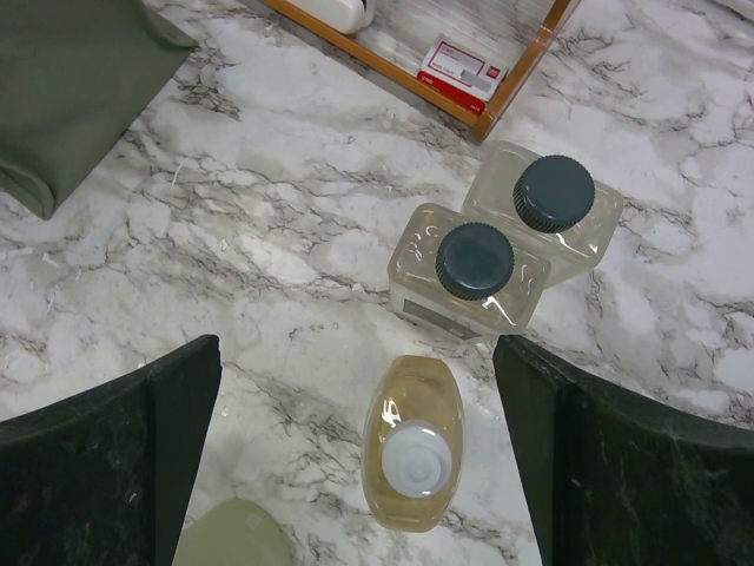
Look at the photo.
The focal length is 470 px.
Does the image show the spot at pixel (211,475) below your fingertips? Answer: Yes.
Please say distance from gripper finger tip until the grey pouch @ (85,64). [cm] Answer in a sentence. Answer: Measured at the fingertips, my distance to the grey pouch is 40.8cm.
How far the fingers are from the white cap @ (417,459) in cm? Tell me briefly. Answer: The white cap @ (417,459) lies roughly 7.2cm from the fingertips.
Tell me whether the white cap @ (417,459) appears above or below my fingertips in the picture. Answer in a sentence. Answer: The white cap @ (417,459) appears below the fingertips in the picture.
